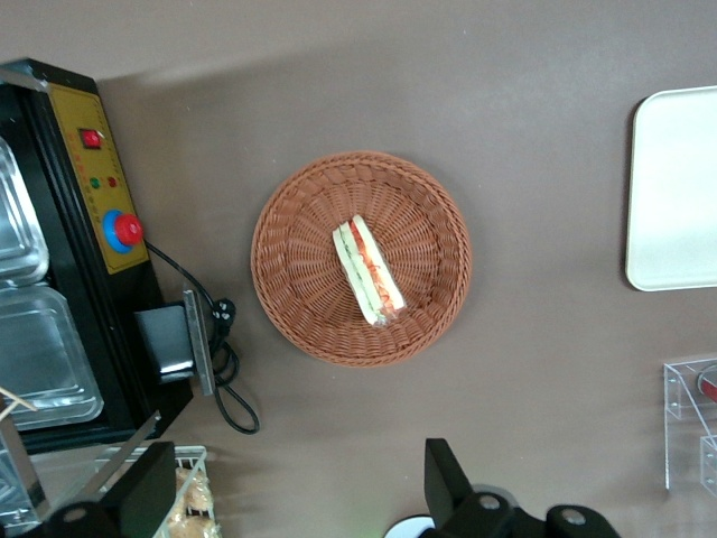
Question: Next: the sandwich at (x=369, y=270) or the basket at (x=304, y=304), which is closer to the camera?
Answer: The sandwich.

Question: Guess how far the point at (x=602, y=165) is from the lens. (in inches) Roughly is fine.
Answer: 23 inches.

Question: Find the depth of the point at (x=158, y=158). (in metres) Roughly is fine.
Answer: 0.61 metres.

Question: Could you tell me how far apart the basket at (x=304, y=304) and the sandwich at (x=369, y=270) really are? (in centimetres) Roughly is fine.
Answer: 14 centimetres.

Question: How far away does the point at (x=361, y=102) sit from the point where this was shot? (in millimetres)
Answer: 578 millimetres.

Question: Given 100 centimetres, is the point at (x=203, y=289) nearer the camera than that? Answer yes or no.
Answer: Yes.

